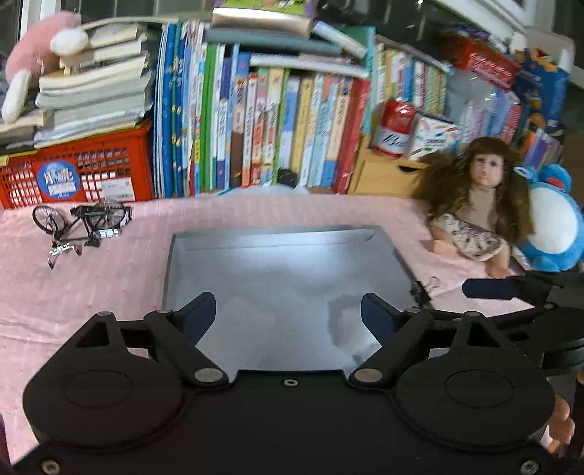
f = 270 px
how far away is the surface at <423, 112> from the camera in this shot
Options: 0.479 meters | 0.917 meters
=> 0.479 meters
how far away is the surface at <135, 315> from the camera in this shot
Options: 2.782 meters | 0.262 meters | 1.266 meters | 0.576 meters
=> 0.262 meters
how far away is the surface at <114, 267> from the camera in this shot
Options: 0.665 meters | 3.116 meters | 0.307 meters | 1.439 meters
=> 0.307 meters
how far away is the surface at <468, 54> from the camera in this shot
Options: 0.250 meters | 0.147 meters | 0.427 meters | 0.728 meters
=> 0.427 meters
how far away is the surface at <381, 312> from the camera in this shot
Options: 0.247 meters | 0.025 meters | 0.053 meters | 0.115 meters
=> 0.115 meters
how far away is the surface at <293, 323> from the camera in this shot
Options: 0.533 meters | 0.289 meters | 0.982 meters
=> 0.289 meters
